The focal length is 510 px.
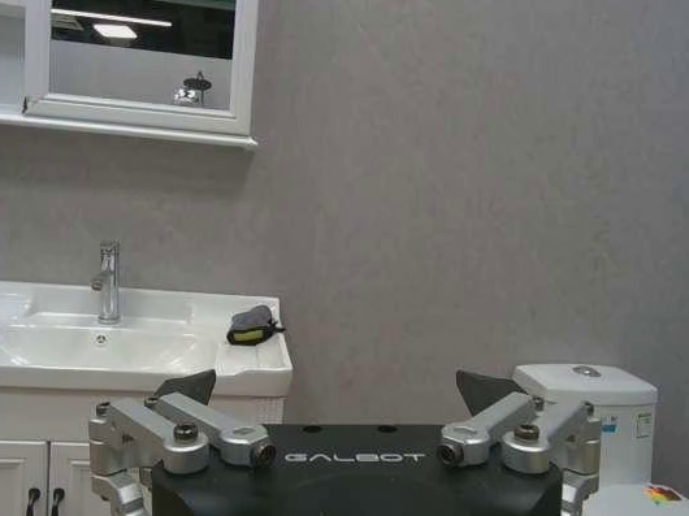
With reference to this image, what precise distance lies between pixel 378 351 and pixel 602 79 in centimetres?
86.6

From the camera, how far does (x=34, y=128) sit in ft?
3.233

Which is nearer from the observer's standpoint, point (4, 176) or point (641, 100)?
point (4, 176)

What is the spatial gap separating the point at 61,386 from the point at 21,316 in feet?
1.372

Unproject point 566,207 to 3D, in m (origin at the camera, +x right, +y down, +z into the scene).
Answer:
(0.556, -0.128, 1.313)

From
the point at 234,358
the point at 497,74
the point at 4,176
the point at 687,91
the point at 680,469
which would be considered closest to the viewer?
the point at 234,358

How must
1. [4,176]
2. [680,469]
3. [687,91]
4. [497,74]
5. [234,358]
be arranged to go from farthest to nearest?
[680,469]
[687,91]
[497,74]
[4,176]
[234,358]

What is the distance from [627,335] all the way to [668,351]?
13.7 cm

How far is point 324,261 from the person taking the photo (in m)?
1.220

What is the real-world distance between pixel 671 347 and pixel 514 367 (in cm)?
45.5

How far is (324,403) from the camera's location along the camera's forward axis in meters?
1.272

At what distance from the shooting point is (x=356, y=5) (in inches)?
45.22

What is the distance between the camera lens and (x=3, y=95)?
1.039 metres

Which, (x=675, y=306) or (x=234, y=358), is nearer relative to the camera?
(x=234, y=358)

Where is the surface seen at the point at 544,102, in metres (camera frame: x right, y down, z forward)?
(0.483, -0.379, 1.263)

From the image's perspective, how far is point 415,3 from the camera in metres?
1.171

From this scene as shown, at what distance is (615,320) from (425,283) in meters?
0.538

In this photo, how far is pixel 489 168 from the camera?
1261 millimetres

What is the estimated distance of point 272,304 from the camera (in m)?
1.183

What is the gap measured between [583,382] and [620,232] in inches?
15.89

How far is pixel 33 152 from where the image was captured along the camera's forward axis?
1072 mm

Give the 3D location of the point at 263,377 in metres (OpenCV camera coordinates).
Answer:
(-0.129, 0.189, 0.794)

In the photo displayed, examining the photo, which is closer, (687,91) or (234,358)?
(234,358)
